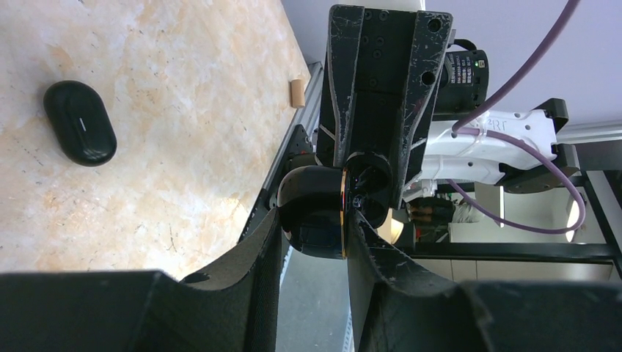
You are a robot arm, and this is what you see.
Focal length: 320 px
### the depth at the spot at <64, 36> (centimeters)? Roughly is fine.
It's about 25 cm away.

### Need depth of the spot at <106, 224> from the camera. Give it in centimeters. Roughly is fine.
I'd say 27 cm.

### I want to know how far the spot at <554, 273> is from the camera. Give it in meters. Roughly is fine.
The camera is 3.75 m from the spot at <554, 273>.

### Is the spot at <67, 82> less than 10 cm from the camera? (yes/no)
No

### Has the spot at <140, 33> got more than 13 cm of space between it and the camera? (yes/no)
Yes

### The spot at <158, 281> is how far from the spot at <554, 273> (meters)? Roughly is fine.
I get 4.84 m.

